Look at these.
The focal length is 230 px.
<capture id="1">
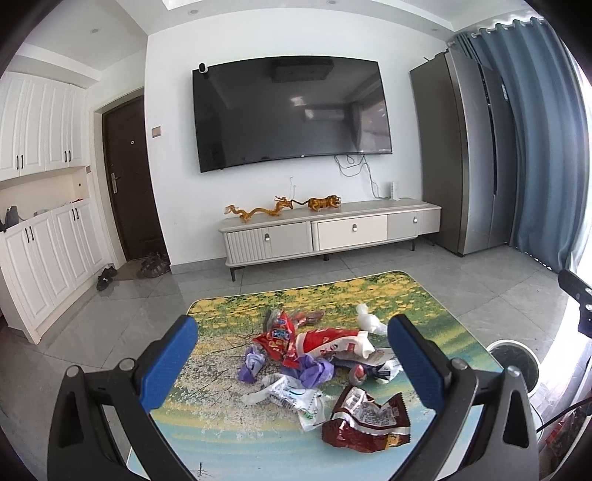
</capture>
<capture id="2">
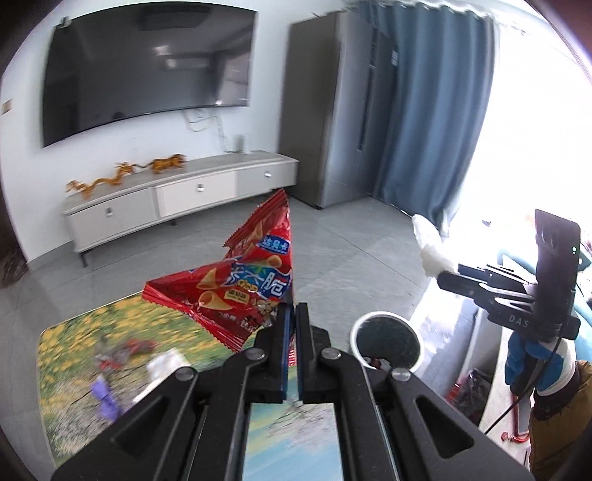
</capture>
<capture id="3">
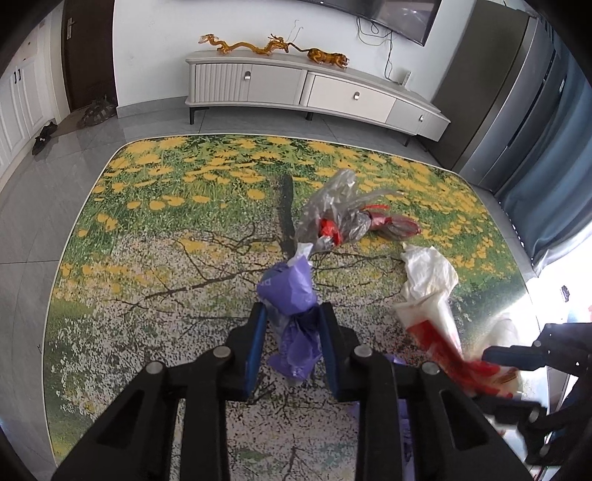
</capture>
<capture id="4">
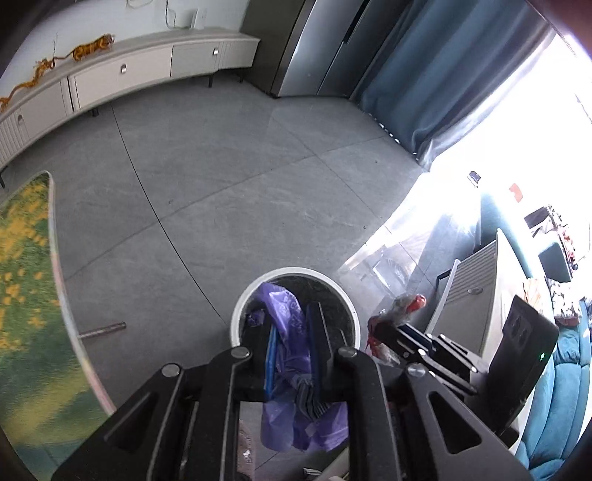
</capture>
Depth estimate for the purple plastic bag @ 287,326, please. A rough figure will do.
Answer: approx. 0.1 m
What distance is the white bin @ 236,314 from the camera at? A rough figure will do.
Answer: approx. 0.4 m
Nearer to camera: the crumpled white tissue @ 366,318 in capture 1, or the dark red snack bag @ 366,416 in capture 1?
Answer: the dark red snack bag
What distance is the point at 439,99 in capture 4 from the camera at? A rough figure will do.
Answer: approx. 1.1 m
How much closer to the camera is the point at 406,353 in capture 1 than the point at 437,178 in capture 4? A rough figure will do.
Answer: 1.5 m
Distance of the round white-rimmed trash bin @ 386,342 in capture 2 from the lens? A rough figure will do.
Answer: approx. 0.7 m
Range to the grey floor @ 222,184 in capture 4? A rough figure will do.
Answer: approx. 0.8 m
